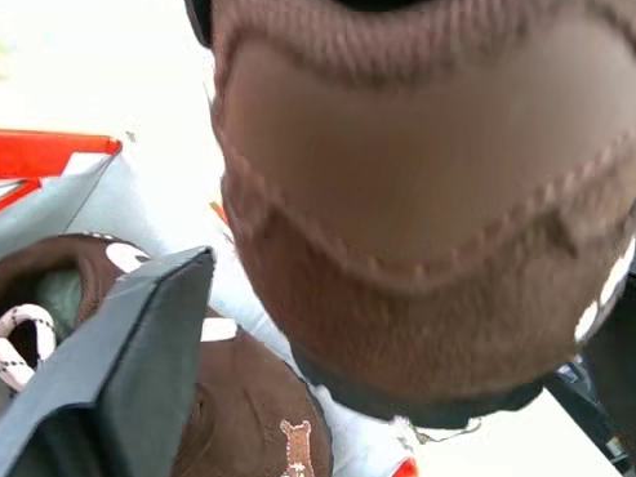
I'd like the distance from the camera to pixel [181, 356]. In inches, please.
3.4 inches.

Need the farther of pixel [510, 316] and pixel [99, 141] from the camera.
Pixel [99, 141].

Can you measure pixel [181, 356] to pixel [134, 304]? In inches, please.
0.6 inches.

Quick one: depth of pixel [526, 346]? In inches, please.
2.7 inches.

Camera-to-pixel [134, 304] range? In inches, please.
3.0 inches.

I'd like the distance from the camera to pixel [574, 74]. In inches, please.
2.2 inches.

